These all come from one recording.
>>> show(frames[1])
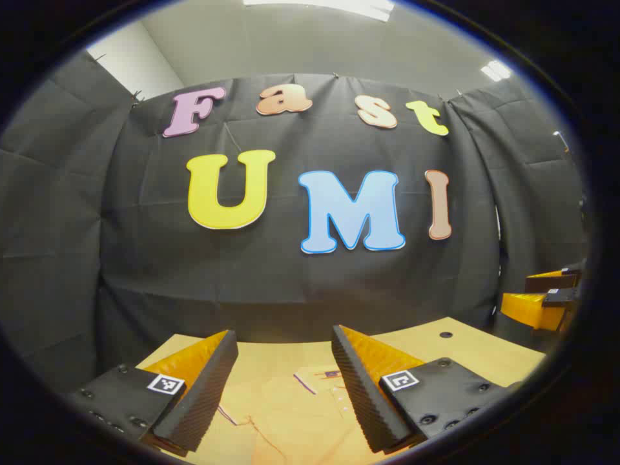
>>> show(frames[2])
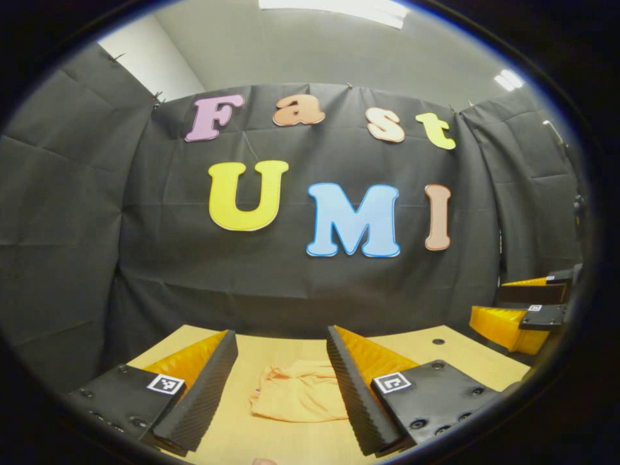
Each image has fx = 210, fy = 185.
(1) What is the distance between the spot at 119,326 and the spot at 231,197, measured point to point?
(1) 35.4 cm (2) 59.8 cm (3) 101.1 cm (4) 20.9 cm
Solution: 3
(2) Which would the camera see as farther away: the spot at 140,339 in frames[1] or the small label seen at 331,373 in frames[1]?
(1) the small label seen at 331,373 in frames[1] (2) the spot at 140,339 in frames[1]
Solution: 2
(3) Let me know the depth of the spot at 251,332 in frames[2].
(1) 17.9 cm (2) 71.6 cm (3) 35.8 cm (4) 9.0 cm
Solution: 2
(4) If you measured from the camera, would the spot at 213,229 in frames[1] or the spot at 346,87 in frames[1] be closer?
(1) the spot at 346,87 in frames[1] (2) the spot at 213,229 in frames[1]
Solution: 2
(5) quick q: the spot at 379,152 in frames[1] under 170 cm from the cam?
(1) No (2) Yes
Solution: 2
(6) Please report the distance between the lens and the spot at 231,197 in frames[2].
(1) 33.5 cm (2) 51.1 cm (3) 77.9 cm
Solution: 3
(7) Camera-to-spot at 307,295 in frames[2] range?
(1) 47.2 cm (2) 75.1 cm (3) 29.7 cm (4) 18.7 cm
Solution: 2
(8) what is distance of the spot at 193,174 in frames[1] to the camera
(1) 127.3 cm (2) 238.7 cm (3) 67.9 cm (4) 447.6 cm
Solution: 3
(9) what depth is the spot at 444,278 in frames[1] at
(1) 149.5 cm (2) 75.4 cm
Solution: 2
